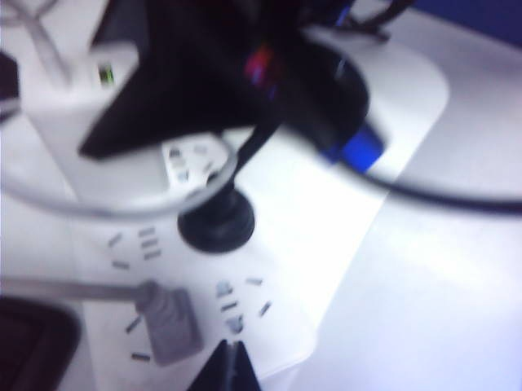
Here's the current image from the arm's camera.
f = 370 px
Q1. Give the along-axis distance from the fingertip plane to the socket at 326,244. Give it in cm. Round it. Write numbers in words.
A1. Eleven centimetres.

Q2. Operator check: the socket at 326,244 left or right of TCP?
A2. Right.

